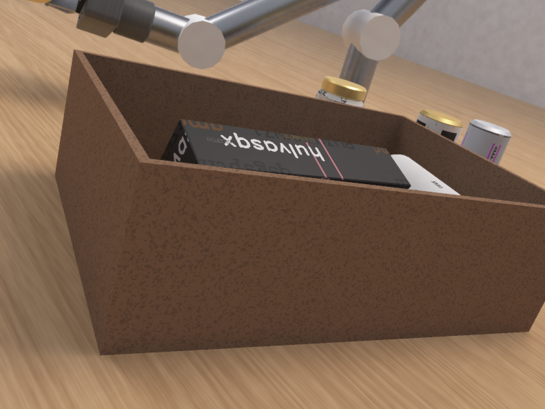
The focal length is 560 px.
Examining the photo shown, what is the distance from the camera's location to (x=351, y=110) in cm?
62.9

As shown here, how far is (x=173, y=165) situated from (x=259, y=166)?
0.093 meters

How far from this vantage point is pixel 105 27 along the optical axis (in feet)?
2.339

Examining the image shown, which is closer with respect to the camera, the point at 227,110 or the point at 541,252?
the point at 541,252

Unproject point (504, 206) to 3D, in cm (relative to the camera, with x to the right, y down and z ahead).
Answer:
(17.1, 0.2, 41.3)

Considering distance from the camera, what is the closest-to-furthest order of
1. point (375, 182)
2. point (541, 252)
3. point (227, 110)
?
point (375, 182)
point (541, 252)
point (227, 110)

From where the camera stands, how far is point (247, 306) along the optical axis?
0.351 meters

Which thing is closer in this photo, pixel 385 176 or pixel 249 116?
pixel 385 176

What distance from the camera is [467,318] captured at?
1.498 feet

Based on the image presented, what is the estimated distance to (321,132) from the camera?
62.5cm

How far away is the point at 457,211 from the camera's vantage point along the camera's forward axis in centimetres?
39.4

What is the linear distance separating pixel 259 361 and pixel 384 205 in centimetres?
12.8

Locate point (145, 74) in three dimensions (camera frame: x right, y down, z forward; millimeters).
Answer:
(-117, -119, 515)

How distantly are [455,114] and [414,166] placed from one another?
4.786ft

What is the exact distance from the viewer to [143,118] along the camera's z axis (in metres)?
0.533

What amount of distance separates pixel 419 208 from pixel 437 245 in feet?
0.135

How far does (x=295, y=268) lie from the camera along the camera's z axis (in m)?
0.354

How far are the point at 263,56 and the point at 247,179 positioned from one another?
159.0cm

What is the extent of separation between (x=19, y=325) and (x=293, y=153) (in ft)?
0.685

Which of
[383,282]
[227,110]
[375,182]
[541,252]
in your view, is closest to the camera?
[383,282]

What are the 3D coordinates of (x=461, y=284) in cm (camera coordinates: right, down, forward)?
(14.6, 6.2, 43.3)

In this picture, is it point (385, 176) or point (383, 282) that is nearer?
point (383, 282)

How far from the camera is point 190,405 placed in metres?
0.305
